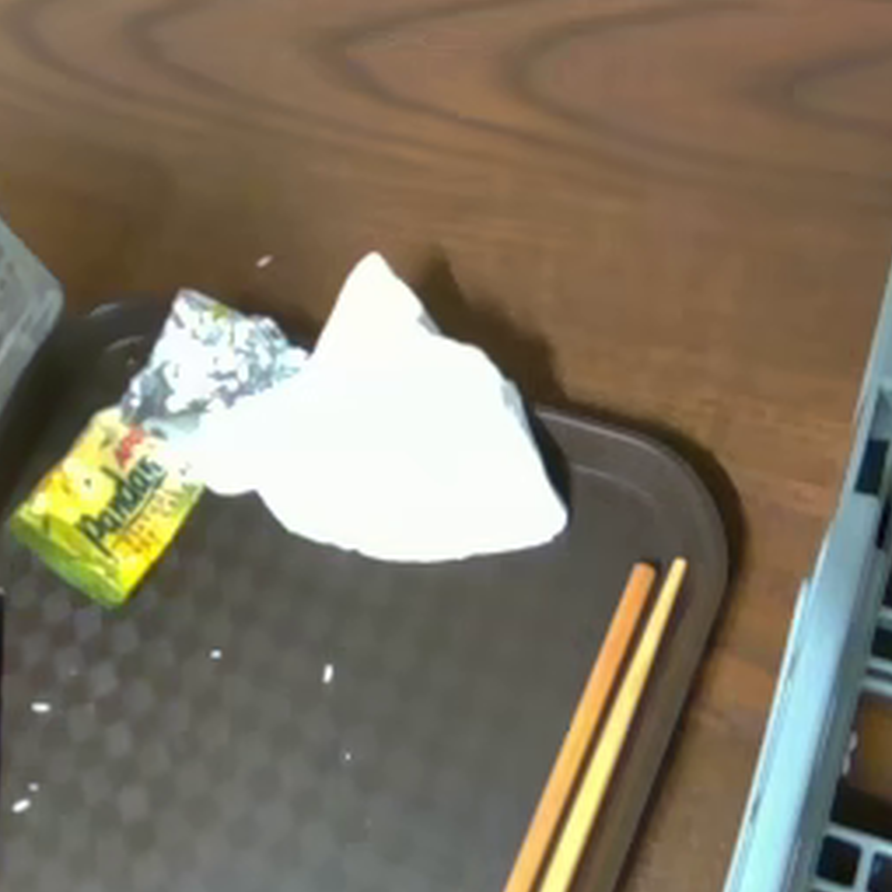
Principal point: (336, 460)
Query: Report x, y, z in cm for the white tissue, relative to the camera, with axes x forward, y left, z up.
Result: (40.6, -1.7, 0.4)
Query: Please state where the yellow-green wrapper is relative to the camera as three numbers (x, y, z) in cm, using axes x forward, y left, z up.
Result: (45.3, 9.2, -2.2)
